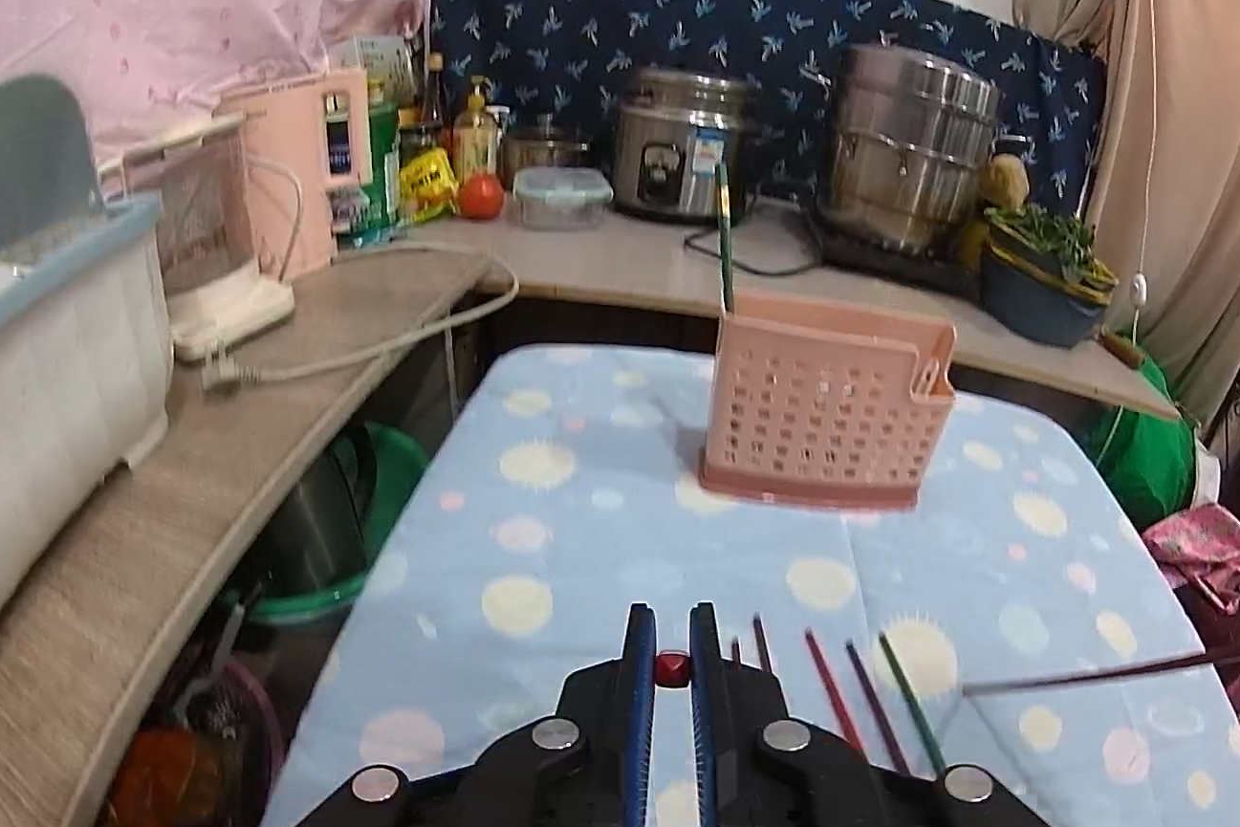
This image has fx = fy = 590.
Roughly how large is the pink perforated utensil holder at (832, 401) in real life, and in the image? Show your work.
Real size ≈ 16.0 cm
Edges: (816, 506), (845, 304)
Apparent size = sqrt((845 - 816)^2 + (506 - 304)^2) = 204 px
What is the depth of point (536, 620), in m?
0.35
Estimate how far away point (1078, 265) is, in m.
0.66
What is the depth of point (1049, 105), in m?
0.85
